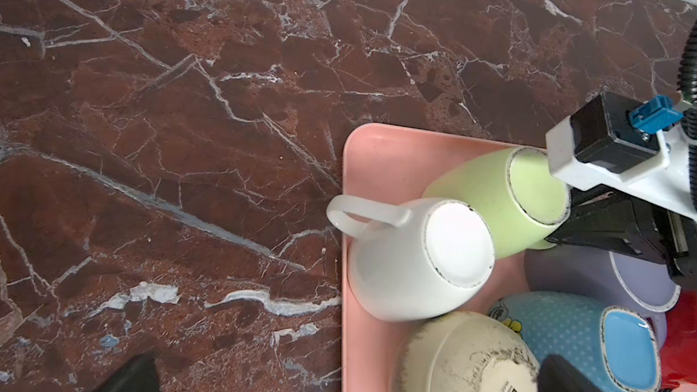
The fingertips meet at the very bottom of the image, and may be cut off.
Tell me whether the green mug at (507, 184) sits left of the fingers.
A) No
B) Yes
A)
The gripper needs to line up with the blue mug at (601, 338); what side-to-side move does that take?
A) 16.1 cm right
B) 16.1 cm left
A)
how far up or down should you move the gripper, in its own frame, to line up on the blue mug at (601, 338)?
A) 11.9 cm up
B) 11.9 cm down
B)
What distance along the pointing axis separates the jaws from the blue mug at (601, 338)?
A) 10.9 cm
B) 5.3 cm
A)
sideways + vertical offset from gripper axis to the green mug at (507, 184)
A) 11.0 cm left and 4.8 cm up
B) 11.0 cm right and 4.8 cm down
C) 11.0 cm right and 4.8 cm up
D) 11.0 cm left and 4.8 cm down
B)
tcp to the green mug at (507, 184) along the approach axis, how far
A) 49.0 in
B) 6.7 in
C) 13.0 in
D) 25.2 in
B)
